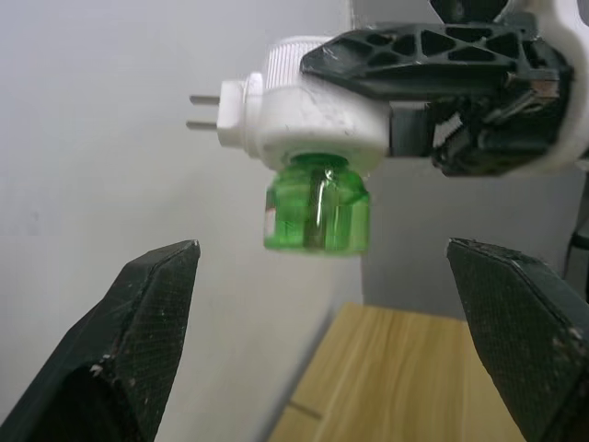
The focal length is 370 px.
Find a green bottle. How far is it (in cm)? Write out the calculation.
Position in the image: (317, 200)
Opposite edges: (315, 252), (321, 154)
Apparent size = sqrt((321 - 315)^2 + (252 - 154)^2) = 98 px
Actual size: about 3.4 cm
Distance from the camera = focal length * actual size / apparent size = 370 * 3.4 / 98 = 12.8 cm
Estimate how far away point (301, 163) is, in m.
0.126
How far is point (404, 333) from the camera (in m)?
0.527
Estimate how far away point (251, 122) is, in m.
0.123
